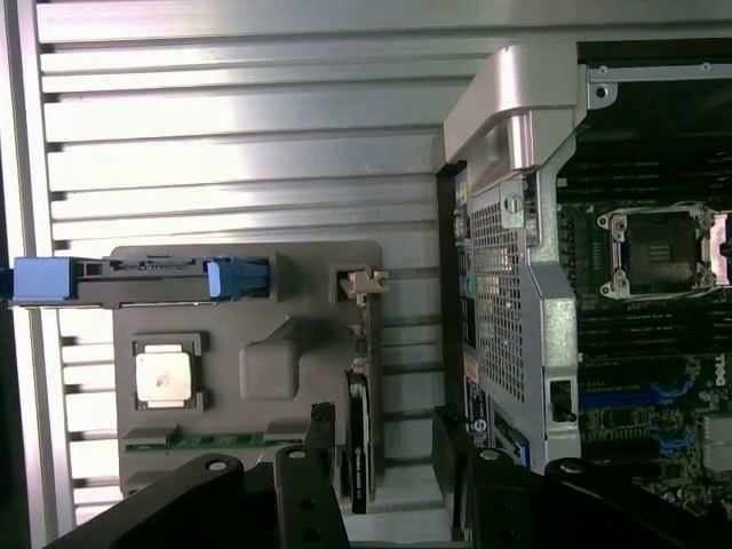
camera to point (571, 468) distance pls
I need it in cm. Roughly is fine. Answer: It's roughly 10cm from the lens.
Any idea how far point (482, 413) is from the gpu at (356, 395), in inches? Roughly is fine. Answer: Just about 5in.
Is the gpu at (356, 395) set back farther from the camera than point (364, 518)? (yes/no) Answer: no
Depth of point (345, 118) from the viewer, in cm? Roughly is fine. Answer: 37cm.
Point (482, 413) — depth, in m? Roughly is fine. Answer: Somewhere near 0.36m.
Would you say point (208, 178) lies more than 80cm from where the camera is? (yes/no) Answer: no
